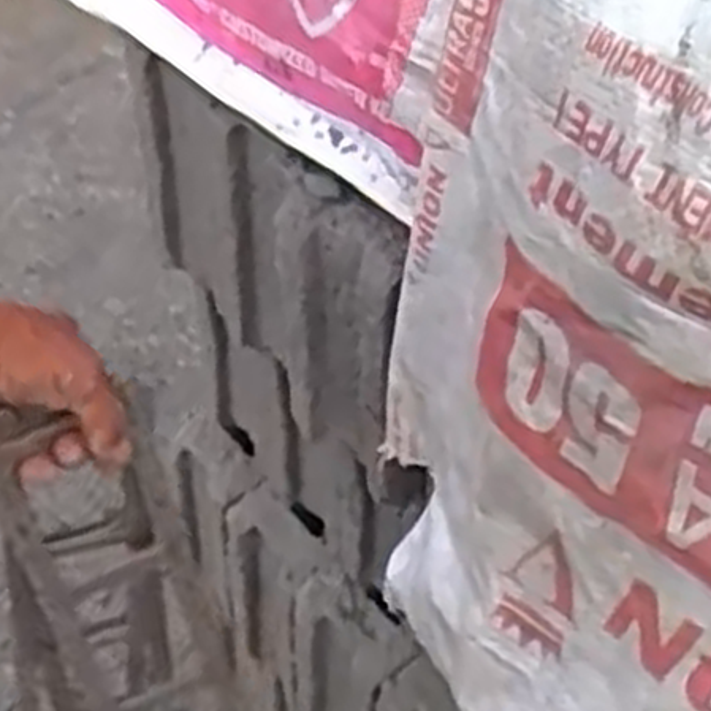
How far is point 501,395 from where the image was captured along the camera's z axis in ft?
1.817

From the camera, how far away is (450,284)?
0.581 meters

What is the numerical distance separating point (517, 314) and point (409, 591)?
0.647 ft

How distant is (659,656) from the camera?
541 millimetres

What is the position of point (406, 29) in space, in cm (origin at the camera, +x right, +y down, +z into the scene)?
(2.3, -15.1, 56.6)

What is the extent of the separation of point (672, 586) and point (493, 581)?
0.102 meters

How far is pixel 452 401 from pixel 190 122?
11.27 inches

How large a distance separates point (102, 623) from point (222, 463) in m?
0.249

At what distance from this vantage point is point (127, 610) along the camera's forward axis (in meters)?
0.859

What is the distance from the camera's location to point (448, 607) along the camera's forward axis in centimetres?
62.9

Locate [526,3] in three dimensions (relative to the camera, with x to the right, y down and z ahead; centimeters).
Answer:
(6.6, -13.7, 47.4)

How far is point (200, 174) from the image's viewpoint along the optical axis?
81.8cm

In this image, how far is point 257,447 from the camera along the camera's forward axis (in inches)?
41.34

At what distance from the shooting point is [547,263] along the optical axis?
49.9 cm

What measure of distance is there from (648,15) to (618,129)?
1.64 inches

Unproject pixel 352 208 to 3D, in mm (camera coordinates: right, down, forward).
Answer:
(-1, -81, 679)

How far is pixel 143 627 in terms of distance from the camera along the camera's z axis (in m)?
0.872
